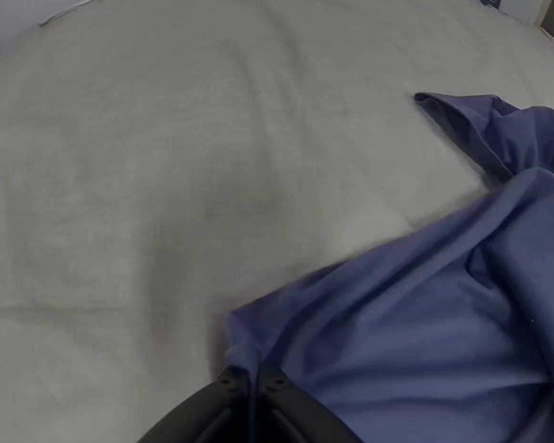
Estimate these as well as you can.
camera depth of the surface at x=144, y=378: 11.1 centimeters
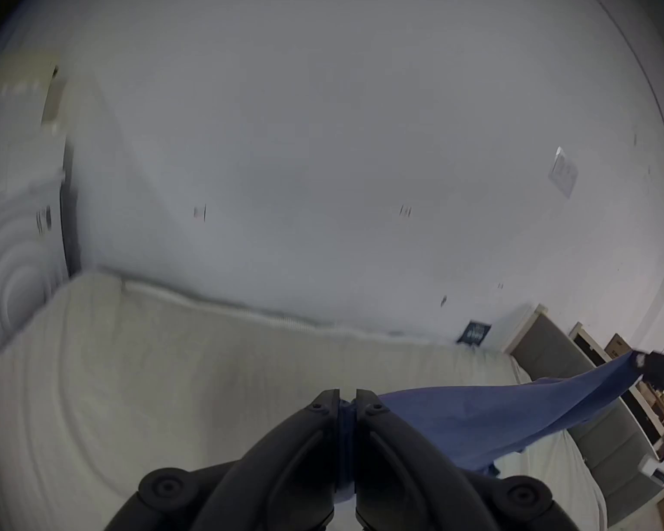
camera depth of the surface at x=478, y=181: 73.4 centimeters
